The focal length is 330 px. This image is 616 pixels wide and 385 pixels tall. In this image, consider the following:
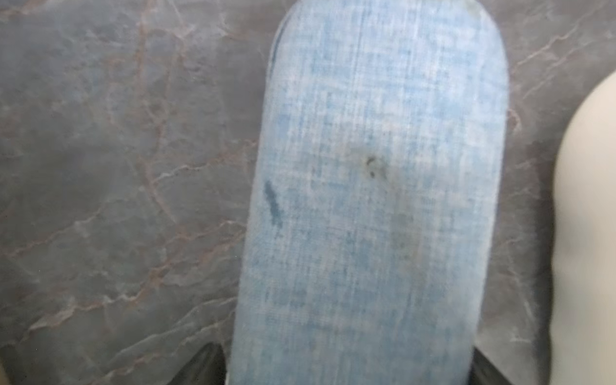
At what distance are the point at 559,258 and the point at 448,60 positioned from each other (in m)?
0.078

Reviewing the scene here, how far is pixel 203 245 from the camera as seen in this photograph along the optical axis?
4.11 inches

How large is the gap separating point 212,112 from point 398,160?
5.9 cm

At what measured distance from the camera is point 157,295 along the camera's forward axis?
4.14 inches

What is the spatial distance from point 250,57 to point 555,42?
4.18 inches

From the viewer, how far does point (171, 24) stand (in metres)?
0.096

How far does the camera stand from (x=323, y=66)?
0.071 metres

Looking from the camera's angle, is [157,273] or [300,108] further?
[157,273]

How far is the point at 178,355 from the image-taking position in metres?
0.108

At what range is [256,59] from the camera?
0.325ft

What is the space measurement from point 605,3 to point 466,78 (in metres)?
0.091

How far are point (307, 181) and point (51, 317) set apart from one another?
0.086m

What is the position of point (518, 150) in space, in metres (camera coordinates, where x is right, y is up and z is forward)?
(0.075, 0.014, 0.109)

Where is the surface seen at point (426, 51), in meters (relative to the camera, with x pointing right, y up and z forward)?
(0.027, 0.029, 0.069)

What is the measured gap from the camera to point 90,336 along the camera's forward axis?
105 millimetres

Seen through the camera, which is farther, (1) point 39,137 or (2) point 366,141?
(1) point 39,137

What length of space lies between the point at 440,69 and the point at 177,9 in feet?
0.249

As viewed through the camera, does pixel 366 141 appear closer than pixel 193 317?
Yes

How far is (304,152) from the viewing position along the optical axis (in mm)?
72

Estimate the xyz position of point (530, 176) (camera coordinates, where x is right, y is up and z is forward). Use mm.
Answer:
(80, 5, 110)

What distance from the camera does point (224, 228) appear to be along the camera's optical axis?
104mm
